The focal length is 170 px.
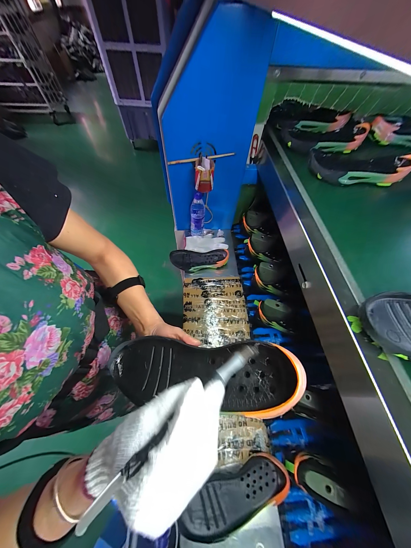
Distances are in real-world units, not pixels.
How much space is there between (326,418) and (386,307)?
43.0cm

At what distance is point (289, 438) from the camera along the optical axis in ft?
1.685

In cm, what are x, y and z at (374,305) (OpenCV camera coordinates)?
(26.6, 4.9, 27.4)

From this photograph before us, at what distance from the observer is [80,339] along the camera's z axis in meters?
0.253

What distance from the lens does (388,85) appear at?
19.10 inches

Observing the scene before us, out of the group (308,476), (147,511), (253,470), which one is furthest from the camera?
(253,470)

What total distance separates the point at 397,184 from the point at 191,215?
0.673m

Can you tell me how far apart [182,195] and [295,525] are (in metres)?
1.063

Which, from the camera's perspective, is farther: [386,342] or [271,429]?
[271,429]

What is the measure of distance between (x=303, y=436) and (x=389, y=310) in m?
0.485

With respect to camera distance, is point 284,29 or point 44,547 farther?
point 284,29

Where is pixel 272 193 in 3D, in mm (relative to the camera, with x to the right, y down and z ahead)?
(260, -314, 675)

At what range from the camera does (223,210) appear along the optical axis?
31.63 inches

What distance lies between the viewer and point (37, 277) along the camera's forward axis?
0.627 feet

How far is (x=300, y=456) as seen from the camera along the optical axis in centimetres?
44.4

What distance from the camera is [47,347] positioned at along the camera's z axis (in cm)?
20.0

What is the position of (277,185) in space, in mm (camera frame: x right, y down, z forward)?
(265, -327, 642)

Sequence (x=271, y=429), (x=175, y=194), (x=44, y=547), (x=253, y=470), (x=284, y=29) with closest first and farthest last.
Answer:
(x=44, y=547) < (x=284, y=29) < (x=253, y=470) < (x=271, y=429) < (x=175, y=194)

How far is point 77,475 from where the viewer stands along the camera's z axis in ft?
0.607

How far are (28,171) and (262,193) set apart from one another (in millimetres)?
691

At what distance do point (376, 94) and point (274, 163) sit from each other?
31.1 centimetres

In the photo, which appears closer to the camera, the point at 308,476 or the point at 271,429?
the point at 308,476

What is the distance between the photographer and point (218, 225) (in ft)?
2.833
